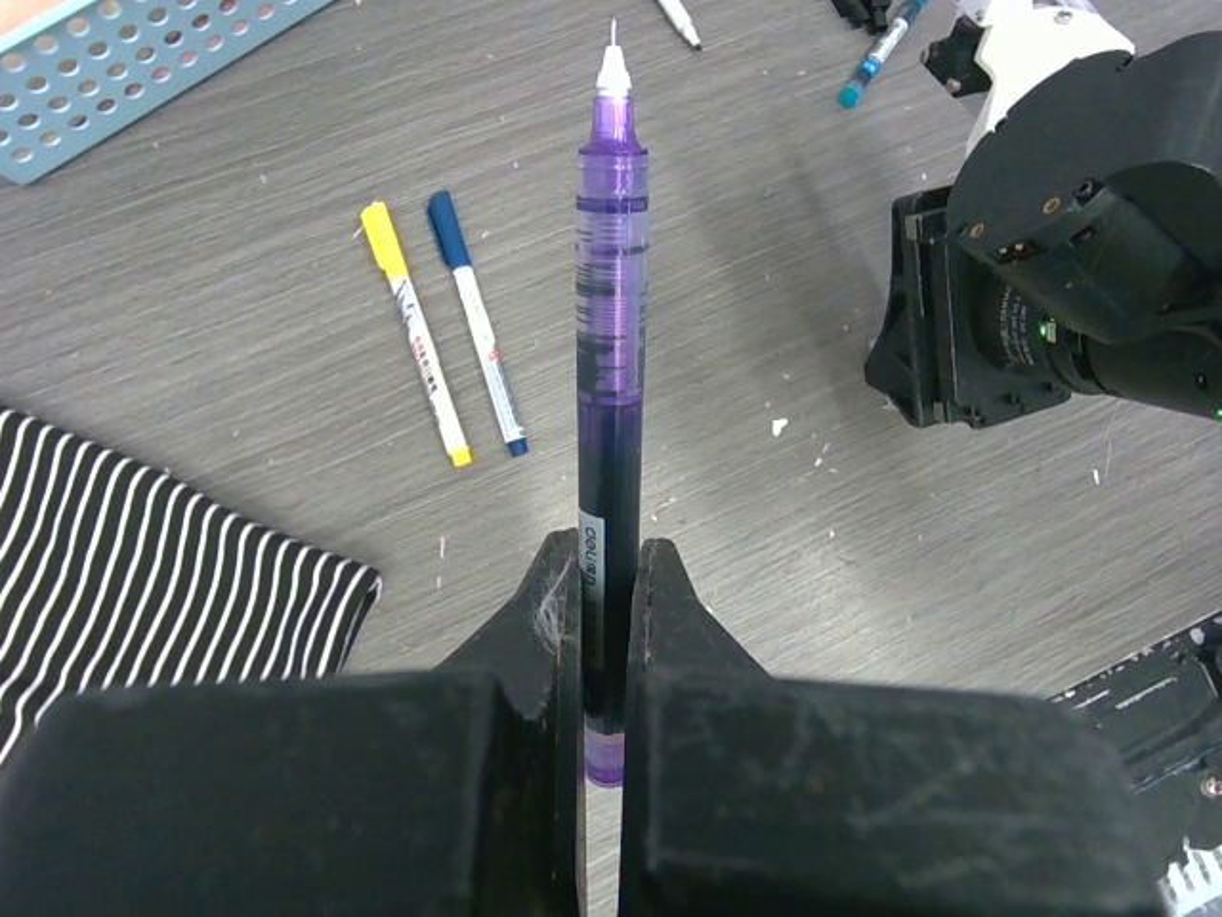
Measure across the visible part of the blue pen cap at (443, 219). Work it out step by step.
Real span ≈ 4.0 cm
Edge pixels: (435, 193), (458, 266)
Span in the image = sqrt((458 - 435)^2 + (266 - 193)^2) = 77 px
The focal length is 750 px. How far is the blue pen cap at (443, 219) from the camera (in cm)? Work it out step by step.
Depth = focal length * real span / span in the image = 750 * 4.0 / 77 = 39.0 cm
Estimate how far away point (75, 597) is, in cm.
34.1
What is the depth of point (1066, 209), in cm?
17.5
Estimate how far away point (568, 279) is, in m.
0.393
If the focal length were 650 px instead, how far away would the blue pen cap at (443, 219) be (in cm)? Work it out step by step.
Depth = focal length * real span / span in the image = 650 * 4.0 / 77 = 33.8 cm
